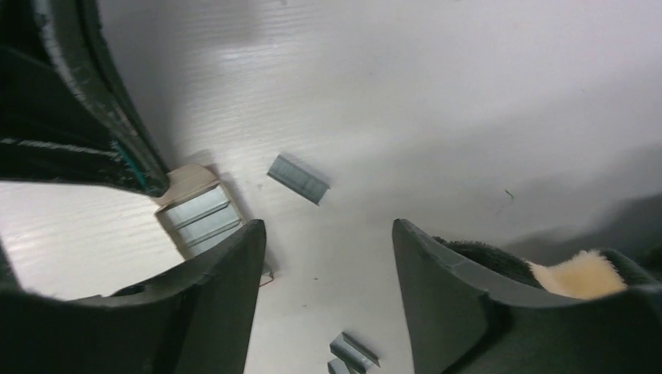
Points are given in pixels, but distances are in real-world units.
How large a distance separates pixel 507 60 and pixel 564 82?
1.62 inches

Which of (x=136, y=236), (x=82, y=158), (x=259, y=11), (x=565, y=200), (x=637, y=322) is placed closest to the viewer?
(x=637, y=322)

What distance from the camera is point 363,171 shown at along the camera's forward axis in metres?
0.210

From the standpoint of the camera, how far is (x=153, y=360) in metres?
0.061

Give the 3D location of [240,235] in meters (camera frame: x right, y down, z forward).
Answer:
(-0.031, 0.017, 0.120)

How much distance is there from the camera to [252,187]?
0.205 metres

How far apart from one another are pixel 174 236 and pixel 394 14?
0.178m

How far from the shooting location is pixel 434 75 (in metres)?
0.201

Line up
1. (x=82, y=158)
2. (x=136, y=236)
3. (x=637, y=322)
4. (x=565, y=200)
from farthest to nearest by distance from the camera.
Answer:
(x=565, y=200), (x=136, y=236), (x=82, y=158), (x=637, y=322)

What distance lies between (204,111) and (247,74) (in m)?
0.032

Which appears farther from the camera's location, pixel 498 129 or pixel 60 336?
pixel 498 129

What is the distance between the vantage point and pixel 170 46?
18.3 cm

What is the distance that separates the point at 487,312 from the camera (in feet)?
0.211

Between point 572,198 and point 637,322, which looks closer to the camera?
point 637,322

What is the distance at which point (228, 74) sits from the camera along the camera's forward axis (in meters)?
0.189

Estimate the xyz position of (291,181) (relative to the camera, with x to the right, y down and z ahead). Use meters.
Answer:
(-0.023, -0.004, 0.207)

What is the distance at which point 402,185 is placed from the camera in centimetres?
21.4

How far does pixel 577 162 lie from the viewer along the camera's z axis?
0.224m

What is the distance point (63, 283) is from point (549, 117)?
314mm

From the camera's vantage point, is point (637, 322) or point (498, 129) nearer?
point (637, 322)

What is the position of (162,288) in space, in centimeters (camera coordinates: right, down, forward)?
(-3.7, 2.2, 7.6)

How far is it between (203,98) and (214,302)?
0.439 ft

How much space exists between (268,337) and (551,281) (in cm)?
17.0
